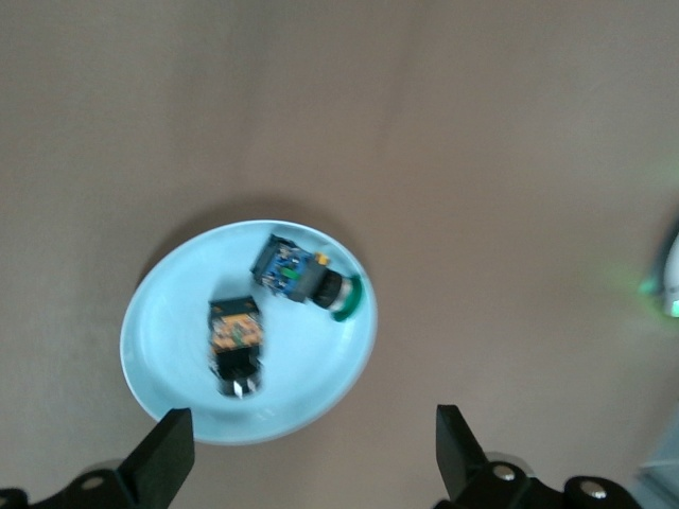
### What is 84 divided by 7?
84 divided by 7 is 12.

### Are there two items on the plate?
Yes, two items.

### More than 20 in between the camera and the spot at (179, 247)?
no

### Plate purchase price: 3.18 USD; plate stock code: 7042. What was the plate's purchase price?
3.18 USD

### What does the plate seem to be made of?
Probably plastic

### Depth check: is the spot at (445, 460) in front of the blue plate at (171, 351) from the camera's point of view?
yes

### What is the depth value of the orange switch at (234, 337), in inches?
11.1

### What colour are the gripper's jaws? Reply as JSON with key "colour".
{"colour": "black"}

